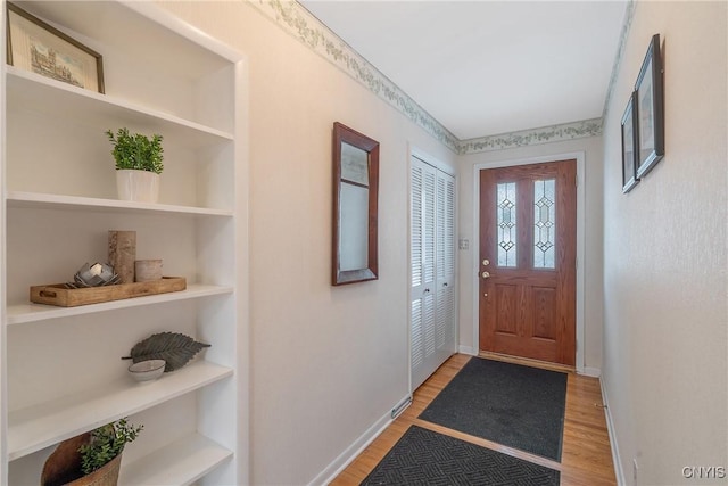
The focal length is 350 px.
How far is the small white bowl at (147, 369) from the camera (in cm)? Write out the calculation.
Opposite edges: (129, 373), (165, 366)
Actual size: about 12.3 cm
Size in the image = sqrt((165 - 129)^2 + (373 - 366)^2) = 37 px
Distance from the camera = focal length * actual size / size in the image = 350 * 12.3 / 37 = 116.4 cm
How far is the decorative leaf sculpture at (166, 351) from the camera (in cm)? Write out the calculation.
Opposite edges: (121, 358), (210, 345)
Actual size: about 31.7 cm
Size in the image = sqrt((210 - 121)^2 + (358 - 345)^2) = 90 px
Distance from the camera = focal length * actual size / size in the image = 350 * 31.7 / 90 = 123.3 cm
